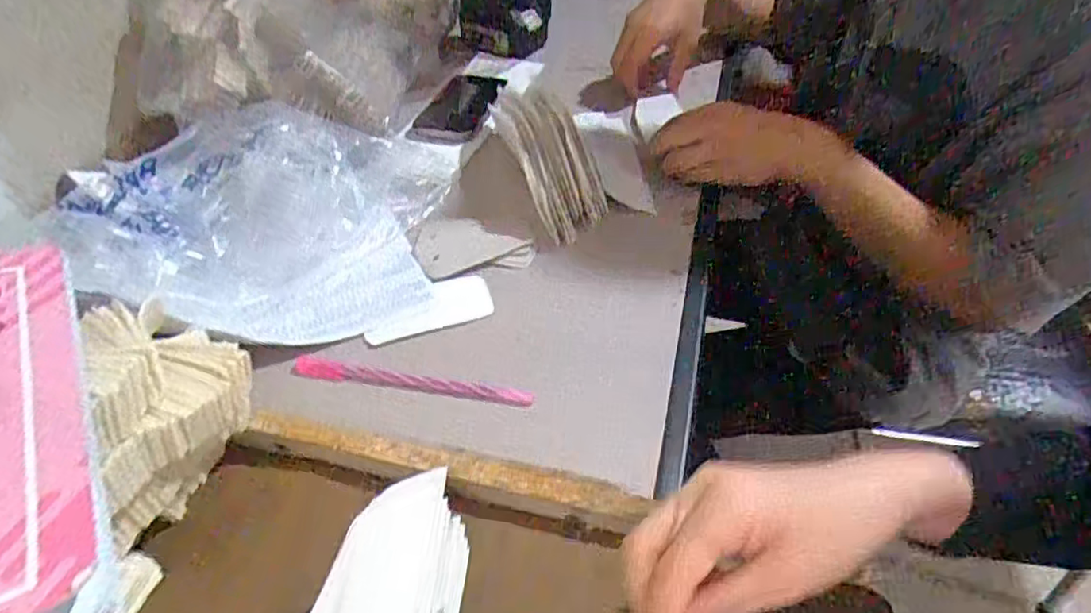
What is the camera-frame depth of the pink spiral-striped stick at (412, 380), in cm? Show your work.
Edge pixels: (293, 364), (532, 403)
Physical span across the line of sight ≈ 17.6 cm
Span in the image = √((532 - 293)² + (403 - 364)²) = 242 px
Focal length ≈ 610 px
Distance from the camera = focal length · physical span / span in the image = 610 · 17.6 / 242 = 44.4 cm
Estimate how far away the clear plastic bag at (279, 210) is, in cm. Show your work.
Edge pixels: (63, 180), (431, 284)
Physical span across the line of sight ≈ 33.3 cm
Span in the image = √((431 - 63)² + (284 - 180)²) = 382 px
Distance from the camera = focal length · physical span / span in the image = 610 · 33.3 / 382 = 53.2 cm
